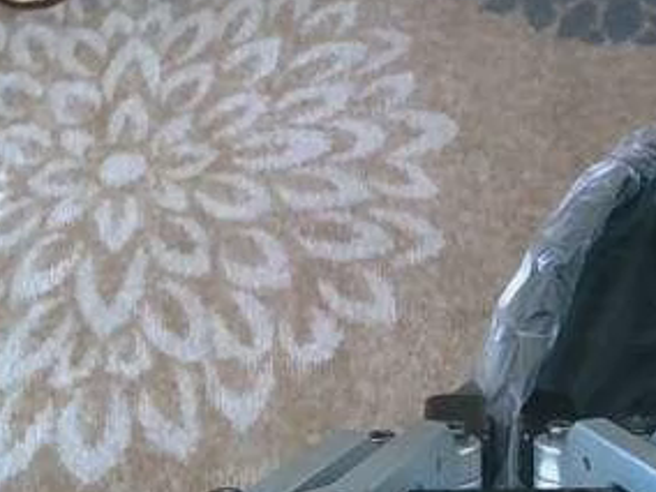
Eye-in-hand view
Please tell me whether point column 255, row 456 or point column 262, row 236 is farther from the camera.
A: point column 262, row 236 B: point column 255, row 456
A
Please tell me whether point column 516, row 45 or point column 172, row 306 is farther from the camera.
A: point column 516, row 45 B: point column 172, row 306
A
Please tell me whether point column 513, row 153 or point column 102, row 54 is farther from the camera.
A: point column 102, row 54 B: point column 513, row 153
A
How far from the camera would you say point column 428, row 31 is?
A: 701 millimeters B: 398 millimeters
A
